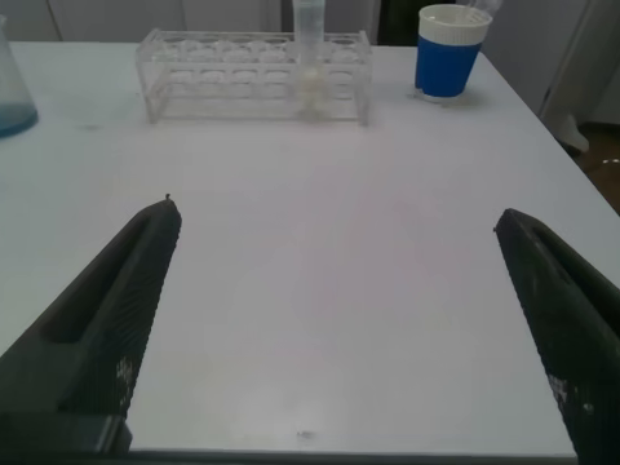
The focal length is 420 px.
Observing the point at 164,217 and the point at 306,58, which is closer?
the point at 164,217

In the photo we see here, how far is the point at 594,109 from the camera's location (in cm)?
179.0

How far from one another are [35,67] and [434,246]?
0.574m

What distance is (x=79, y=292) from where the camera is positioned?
0.084m

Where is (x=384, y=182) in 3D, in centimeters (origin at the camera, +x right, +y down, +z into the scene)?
(6.7, -4.5, 37.9)

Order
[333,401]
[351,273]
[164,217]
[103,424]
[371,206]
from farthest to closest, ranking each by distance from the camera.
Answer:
[371,206], [351,273], [333,401], [164,217], [103,424]

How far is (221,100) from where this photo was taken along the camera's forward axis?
480 millimetres

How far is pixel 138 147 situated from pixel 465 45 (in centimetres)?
35.8

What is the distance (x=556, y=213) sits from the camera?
0.351 metres

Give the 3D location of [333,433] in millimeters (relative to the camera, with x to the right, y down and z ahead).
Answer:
(12, 104, 215)

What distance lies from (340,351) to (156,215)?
6.69 inches

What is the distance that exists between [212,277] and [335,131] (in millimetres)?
227

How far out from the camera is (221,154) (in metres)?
0.409

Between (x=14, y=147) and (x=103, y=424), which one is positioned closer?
(x=103, y=424)

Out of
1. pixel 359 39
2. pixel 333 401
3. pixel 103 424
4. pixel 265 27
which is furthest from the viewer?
pixel 265 27

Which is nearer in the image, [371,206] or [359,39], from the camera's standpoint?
[371,206]

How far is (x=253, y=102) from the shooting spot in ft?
1.565

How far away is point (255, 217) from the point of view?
33.9cm

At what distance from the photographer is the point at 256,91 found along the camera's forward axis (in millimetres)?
447

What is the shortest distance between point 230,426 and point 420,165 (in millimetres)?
287

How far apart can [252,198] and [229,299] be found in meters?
0.109

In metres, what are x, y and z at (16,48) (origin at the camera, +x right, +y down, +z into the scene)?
(-0.430, -0.270, 0.603)

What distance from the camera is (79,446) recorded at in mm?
58
